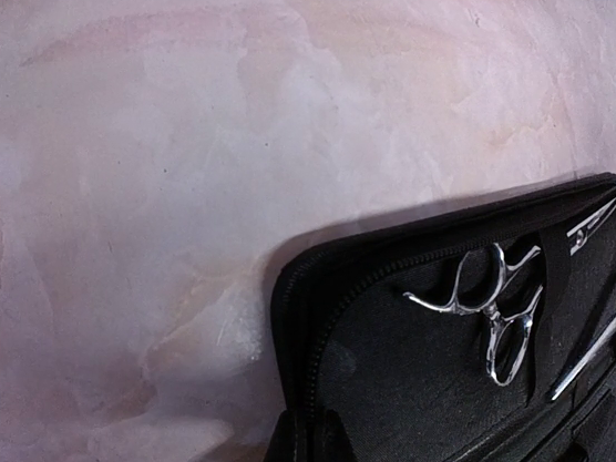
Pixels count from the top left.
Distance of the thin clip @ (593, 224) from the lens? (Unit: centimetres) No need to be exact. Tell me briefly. Close to 15 cm.
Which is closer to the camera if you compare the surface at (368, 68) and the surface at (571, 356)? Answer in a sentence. The surface at (368, 68) is the nearer one.
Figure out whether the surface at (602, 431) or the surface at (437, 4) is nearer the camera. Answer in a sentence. The surface at (437, 4) is nearer.
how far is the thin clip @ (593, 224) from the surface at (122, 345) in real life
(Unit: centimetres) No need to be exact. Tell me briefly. Roughly 20 cm.
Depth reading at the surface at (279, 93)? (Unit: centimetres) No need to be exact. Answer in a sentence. It's about 9 cm away.
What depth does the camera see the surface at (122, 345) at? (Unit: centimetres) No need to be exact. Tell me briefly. Roughly 8 cm from the viewpoint.
